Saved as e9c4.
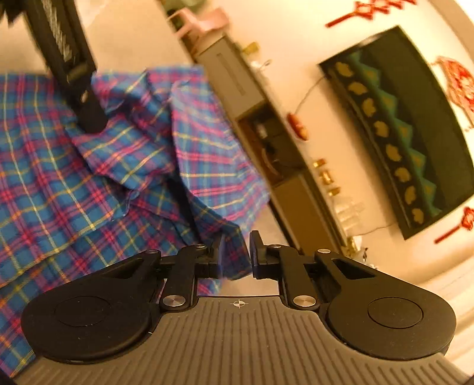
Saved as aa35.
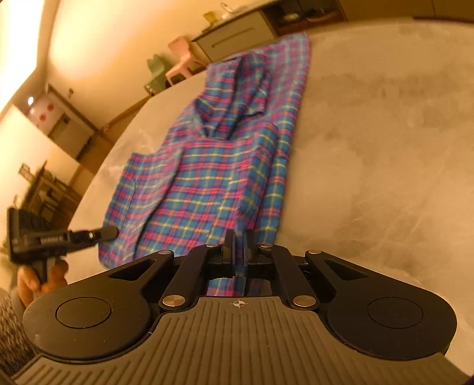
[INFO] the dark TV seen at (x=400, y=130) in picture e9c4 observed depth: 120 centimeters.
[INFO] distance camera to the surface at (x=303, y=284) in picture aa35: 7 centimeters.
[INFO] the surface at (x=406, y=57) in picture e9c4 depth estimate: 105 centimeters.
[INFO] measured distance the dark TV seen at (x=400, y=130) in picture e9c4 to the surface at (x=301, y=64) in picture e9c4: 90 centimeters.
